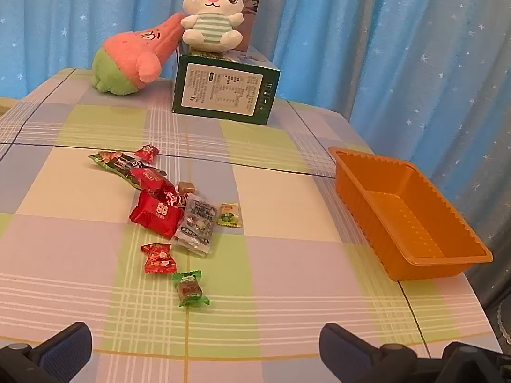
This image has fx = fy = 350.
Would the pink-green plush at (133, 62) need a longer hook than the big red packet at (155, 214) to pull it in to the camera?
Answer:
Yes
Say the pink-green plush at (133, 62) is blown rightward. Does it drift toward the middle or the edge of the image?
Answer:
The middle
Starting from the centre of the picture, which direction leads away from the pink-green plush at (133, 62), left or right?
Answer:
Right
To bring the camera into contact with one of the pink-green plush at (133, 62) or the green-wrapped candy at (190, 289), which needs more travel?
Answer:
The pink-green plush
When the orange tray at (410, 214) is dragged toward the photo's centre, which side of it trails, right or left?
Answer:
Right
